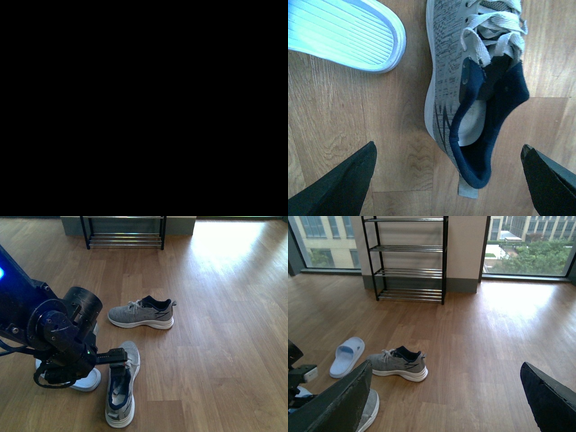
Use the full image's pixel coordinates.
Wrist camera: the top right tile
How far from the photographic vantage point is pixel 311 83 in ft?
0.812

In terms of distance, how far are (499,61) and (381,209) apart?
12.86 inches

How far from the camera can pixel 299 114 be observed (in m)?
0.261

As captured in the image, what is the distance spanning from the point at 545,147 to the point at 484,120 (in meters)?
0.184

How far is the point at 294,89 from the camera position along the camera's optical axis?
0.248m

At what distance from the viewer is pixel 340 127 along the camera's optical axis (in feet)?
0.893

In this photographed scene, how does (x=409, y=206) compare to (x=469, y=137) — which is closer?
(x=469, y=137)

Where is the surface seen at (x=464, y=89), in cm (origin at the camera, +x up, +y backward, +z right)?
(1.7, -14.3, 2.6)

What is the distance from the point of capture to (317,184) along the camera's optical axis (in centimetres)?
6.9

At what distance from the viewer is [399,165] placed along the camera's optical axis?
0.305 metres

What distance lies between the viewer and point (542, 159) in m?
0.082

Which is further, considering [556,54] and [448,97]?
[556,54]

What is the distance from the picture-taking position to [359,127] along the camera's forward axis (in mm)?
275

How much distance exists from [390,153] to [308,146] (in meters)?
0.127

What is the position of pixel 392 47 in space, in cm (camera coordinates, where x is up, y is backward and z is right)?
(7.6, -21.7, -4.8)

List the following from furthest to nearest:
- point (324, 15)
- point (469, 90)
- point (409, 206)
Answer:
1. point (409, 206)
2. point (324, 15)
3. point (469, 90)

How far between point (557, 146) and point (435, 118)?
250 millimetres
